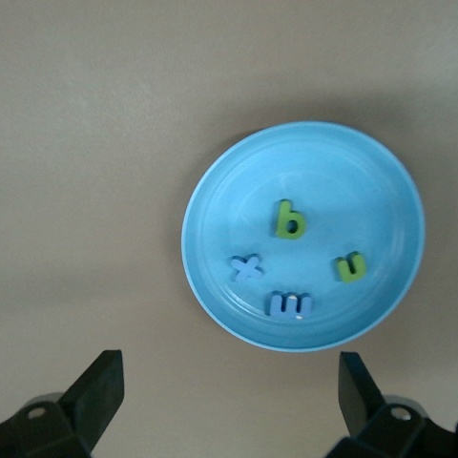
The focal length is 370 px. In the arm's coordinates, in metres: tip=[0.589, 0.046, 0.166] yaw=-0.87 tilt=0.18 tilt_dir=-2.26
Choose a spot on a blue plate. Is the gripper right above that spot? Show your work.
Blue plate: pixel (384, 186)
Where the gripper would land: (235, 254)
Error right in the picture ~ 0.126 m
Error up in the picture ~ 0.057 m
Picture right, in the arm's axes = (cos(yaw), sin(yaw)) = (cos(-0.87), sin(-0.87)) = (0.645, -0.764)
Picture up, in the arm's axes = (-sin(yaw), cos(yaw)) = (0.764, 0.645)
Move = error right * picture right + error up * picture up = 0.126 * (0.645, -0.764) + 0.057 * (0.764, 0.645) = (0.125, -0.059) m
Goal = tip + move = (0.589, 0.046) + (0.125, -0.059) = (0.714, -0.013) m
Length of the move = sqrt(0.125**2 + (-0.059)**2) = 0.138 m
Lined up (within 0.02 m)? 0.138 >= 0.02, so no
